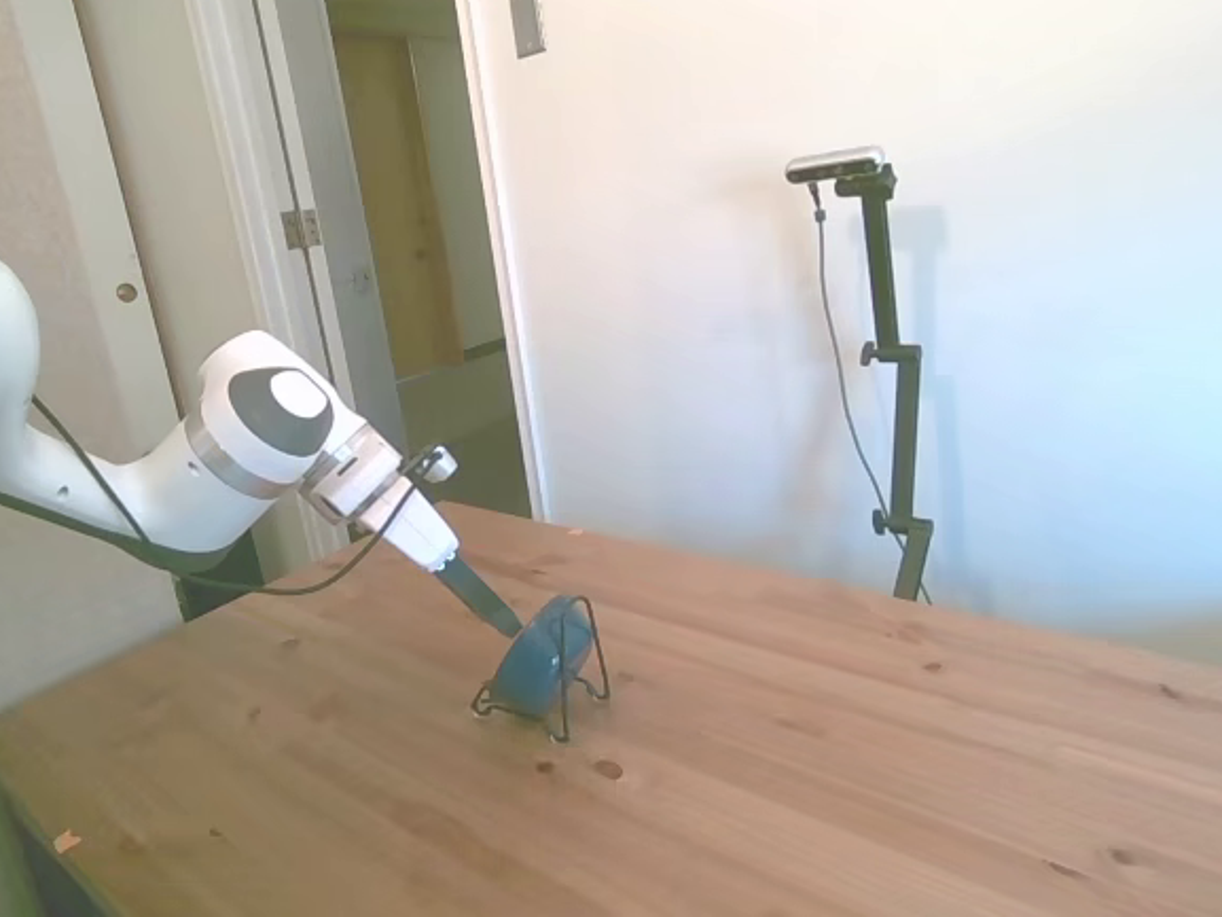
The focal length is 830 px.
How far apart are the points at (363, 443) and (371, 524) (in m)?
0.088
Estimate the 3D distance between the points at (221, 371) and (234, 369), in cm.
1.4
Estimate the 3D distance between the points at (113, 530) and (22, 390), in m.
0.163
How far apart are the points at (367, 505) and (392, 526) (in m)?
0.029
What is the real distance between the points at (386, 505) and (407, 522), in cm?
2.2
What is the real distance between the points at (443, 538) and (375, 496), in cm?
6.6
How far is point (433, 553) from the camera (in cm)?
67.4
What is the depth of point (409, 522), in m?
0.673
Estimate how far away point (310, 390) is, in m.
0.677
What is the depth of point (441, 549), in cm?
67.8
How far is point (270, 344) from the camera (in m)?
0.725
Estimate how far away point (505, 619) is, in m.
0.736
